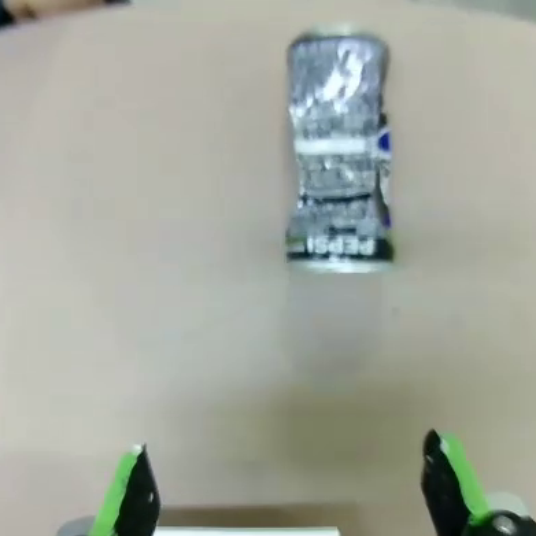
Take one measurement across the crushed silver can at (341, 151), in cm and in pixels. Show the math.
True size ≈ 4.2 cm
Endpoints: (295, 151), (390, 151)
Size in the image = 390 − 295 = 95 px
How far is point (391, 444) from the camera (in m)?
0.25
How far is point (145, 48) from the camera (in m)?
0.24
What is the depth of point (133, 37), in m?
0.24
